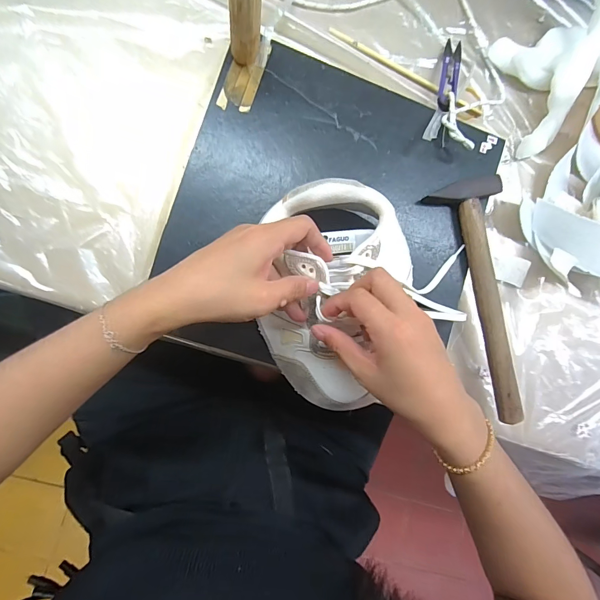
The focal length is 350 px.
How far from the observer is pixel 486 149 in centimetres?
38.0

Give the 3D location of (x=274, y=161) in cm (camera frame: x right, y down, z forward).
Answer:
(-2.5, -13.8, 34.9)

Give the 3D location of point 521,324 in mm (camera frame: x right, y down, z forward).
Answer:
(250, 27, 398)

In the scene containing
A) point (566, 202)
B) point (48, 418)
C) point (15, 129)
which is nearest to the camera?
point (48, 418)

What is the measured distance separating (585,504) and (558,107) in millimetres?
1606

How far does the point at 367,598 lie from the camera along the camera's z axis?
0.211m

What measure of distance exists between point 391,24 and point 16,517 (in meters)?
1.444

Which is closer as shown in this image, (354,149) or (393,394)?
(393,394)

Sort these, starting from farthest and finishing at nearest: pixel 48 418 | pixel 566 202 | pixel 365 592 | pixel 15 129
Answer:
pixel 566 202
pixel 15 129
pixel 48 418
pixel 365 592

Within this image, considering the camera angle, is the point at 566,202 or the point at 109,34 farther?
the point at 566,202

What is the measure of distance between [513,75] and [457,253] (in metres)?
0.223

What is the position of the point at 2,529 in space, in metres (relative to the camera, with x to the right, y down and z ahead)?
(-0.827, 0.640, 0.982)

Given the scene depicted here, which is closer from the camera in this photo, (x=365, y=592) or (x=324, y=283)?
(x=365, y=592)

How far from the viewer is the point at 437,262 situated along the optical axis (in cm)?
36.9

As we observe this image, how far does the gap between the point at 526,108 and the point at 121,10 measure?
0.453 metres

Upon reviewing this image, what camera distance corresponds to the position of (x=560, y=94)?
15.24 inches

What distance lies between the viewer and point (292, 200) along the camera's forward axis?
28.6cm

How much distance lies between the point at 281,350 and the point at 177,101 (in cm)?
27.3

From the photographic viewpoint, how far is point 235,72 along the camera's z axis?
0.345 metres

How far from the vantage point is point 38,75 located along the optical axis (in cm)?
34.1

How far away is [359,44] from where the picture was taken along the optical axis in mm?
382

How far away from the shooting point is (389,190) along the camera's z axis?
14.36 inches

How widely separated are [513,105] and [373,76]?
0.566 feet
